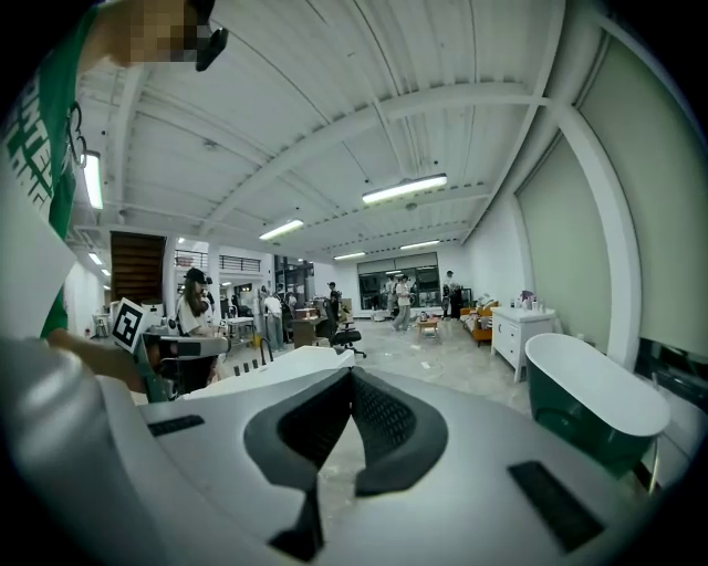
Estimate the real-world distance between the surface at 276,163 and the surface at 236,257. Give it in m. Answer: 4.18 metres
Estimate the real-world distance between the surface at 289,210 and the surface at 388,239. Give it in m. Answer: 3.11 metres
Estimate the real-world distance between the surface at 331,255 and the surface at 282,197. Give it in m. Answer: 2.70 metres
